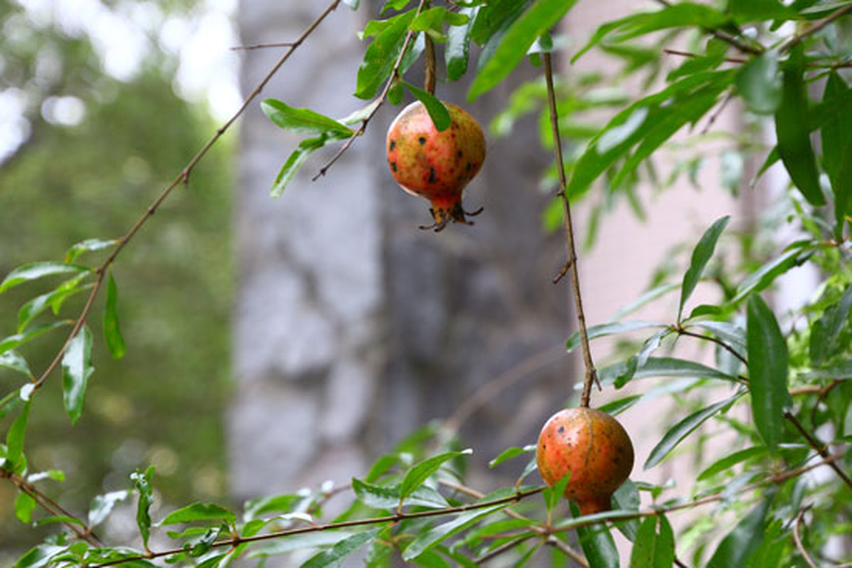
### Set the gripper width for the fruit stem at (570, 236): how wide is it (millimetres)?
3 millimetres

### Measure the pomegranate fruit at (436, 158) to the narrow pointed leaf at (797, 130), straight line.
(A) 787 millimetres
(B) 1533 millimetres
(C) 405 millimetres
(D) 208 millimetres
(D) 208 millimetres

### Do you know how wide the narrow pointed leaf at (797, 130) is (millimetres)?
18 millimetres

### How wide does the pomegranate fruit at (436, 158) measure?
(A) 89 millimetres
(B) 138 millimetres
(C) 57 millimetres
(C) 57 millimetres

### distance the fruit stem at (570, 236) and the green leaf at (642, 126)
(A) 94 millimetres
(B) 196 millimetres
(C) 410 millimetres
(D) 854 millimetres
(A) 94 millimetres

